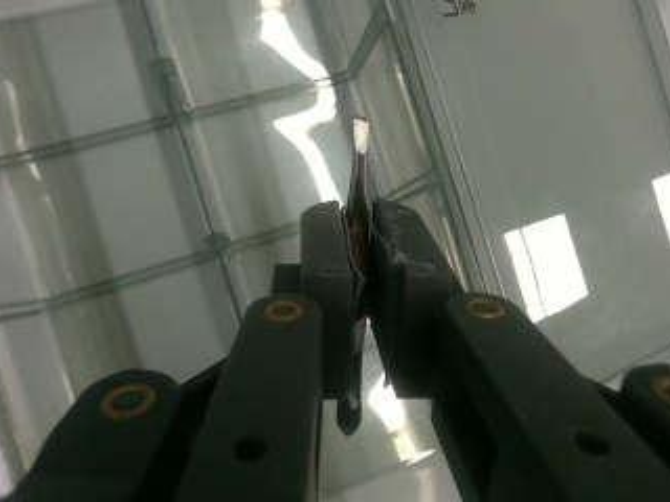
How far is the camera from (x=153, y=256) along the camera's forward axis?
0.153 m

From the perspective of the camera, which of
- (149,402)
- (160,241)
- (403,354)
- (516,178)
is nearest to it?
(149,402)

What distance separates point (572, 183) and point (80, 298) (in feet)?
0.615

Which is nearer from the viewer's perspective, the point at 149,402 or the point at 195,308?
the point at 149,402

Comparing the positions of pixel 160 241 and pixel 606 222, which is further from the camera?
pixel 606 222

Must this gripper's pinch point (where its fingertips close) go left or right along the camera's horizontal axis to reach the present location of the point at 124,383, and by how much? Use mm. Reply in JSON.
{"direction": "left", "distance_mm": 35}

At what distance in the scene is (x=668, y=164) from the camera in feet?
0.627

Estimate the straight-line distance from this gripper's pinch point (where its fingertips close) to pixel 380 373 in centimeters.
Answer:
6.5

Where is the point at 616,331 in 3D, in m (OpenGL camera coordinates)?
(0.111, -0.032, -0.182)

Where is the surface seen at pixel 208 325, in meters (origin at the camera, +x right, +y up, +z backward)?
(-0.044, -0.026, -0.155)

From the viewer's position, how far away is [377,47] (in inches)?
6.33

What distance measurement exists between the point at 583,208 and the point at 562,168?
18mm

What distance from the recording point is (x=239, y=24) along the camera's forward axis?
16.2 centimetres

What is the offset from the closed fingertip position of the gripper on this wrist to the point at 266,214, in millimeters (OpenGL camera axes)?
(-30, 22, -48)

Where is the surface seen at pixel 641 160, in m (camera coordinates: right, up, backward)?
(0.126, 0.037, -0.189)

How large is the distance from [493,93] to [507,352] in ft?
0.455

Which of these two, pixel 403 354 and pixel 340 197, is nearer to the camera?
pixel 403 354

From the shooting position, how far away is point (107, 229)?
15.1cm

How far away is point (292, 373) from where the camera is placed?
0.207 ft

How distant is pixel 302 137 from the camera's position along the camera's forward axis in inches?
6.47

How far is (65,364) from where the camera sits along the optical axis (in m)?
0.146

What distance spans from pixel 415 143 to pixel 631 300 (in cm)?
10.8

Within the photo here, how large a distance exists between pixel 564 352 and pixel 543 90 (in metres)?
0.103

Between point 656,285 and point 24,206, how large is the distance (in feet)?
0.782

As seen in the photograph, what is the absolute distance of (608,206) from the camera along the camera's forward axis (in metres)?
0.185

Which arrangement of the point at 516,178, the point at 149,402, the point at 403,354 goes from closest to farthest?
the point at 149,402 → the point at 403,354 → the point at 516,178

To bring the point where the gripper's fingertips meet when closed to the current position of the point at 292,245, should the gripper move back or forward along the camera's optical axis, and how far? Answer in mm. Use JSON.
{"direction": "forward", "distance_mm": 49}
